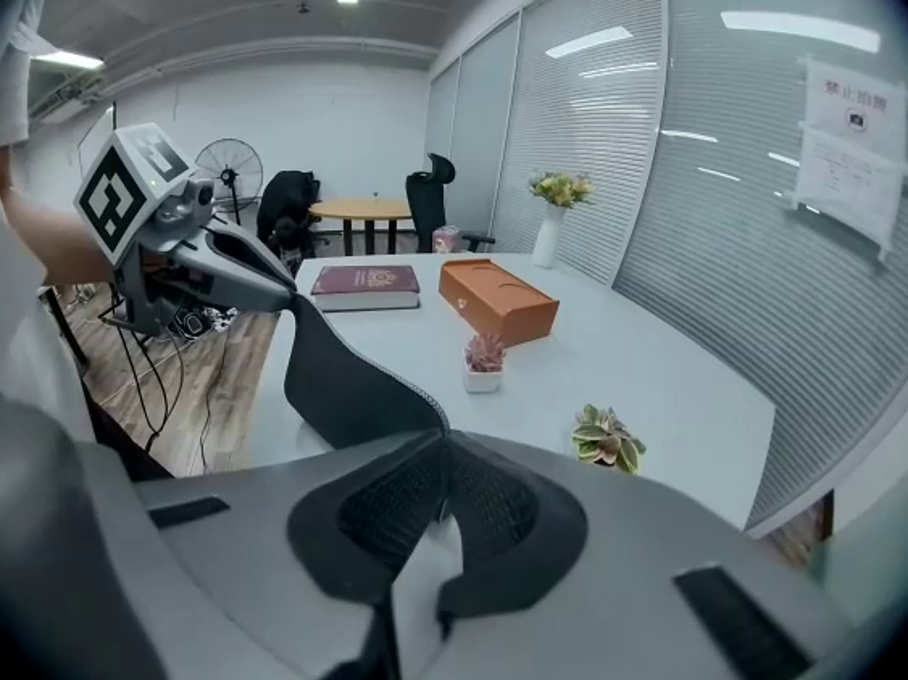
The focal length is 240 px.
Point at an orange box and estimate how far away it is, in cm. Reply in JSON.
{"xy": [492, 300], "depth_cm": 43.8}
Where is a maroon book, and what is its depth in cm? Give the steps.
Pixel: (342, 286)
Edges: (312, 288), (418, 288)
Size in the image = 418 - 312 = 106 px
Actual size ≈ 21.8 cm
Distance from the camera = focal length · actual size / size in the image = 240 · 21.8 / 106 = 49.4 cm
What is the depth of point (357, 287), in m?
0.47
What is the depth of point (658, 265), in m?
0.76
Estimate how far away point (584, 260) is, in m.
1.08
